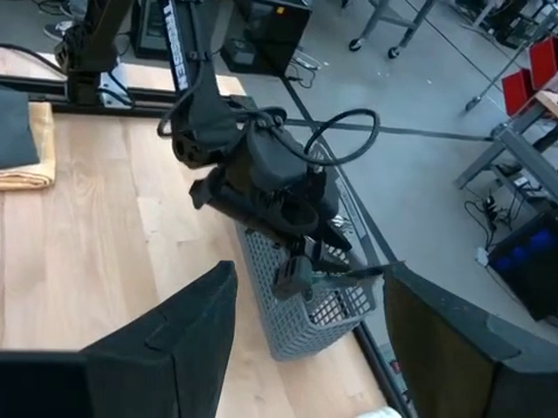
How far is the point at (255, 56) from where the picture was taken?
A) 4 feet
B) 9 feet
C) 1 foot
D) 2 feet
B) 9 feet
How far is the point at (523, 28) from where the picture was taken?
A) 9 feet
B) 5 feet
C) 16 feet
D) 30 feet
C) 16 feet
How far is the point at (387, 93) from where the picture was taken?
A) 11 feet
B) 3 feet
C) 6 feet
A) 11 feet
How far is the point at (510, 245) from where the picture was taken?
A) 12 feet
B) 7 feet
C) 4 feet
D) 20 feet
B) 7 feet
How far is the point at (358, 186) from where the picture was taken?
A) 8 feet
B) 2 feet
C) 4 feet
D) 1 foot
A) 8 feet
